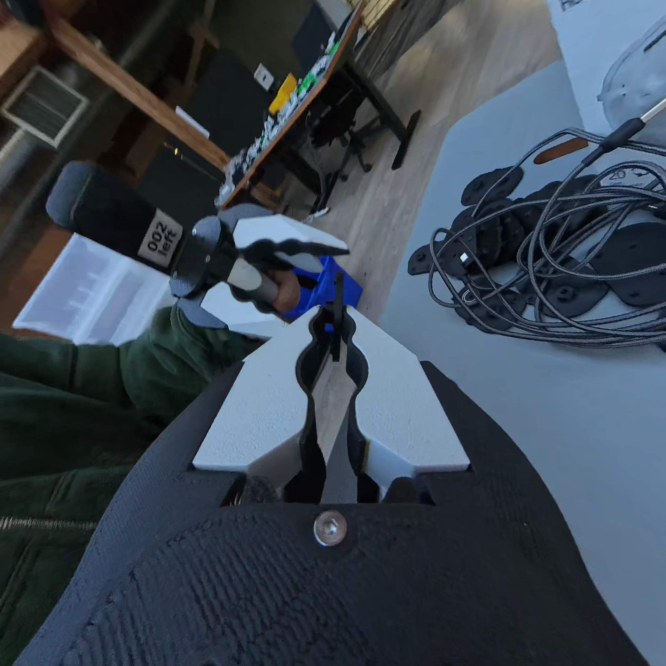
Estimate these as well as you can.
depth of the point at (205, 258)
22cm
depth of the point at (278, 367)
9cm
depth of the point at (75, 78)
324cm
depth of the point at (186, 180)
440cm
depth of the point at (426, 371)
9cm
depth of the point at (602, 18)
15cm
